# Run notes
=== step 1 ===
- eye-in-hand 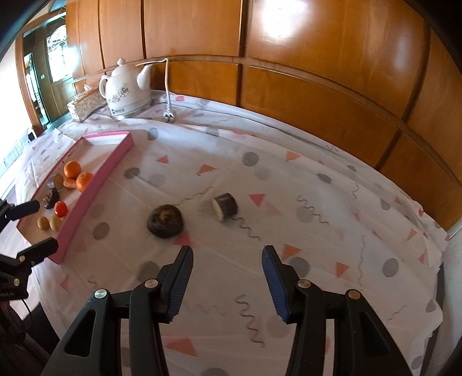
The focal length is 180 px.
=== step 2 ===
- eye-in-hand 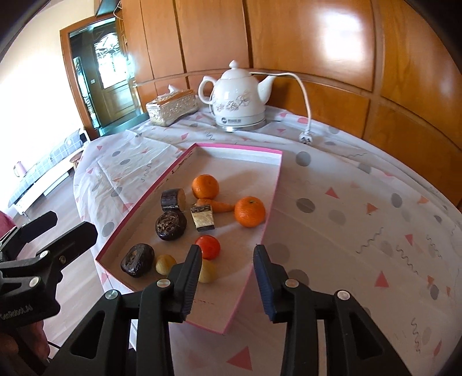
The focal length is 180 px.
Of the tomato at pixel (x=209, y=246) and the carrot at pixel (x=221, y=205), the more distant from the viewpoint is the carrot.
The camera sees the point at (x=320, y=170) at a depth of 30.4 centimeters.
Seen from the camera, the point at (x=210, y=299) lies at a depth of 17.0 centimeters.
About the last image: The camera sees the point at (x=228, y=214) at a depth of 25.2 centimeters.
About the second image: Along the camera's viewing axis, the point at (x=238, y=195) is 27.8 centimeters out.
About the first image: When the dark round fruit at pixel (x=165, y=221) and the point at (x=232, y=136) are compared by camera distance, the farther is the point at (x=232, y=136).
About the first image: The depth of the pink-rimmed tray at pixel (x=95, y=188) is 24.5 centimeters.
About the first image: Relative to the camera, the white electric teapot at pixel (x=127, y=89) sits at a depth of 37.8 centimeters.
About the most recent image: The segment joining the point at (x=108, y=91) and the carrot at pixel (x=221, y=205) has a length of 447.6 centimeters.
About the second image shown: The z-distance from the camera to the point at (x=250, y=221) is 21.5 centimeters.
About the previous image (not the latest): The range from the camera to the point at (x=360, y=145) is 30.4 centimeters.
